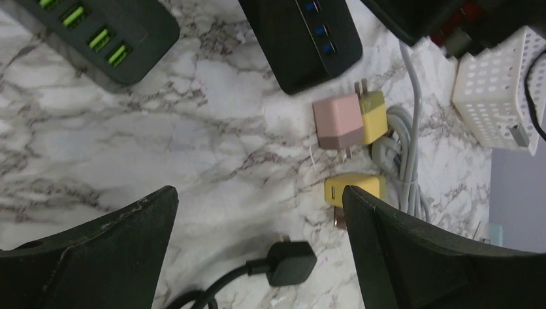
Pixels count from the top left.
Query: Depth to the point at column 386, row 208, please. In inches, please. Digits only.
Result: 4.2
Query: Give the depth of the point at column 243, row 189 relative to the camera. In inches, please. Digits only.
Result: 8.7
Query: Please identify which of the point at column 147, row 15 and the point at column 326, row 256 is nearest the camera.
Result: point at column 147, row 15
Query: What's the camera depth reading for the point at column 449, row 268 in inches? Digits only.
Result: 2.4
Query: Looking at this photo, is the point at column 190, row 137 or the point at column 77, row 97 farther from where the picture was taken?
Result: point at column 190, row 137
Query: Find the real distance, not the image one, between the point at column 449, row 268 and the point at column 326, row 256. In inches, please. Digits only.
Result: 9.5
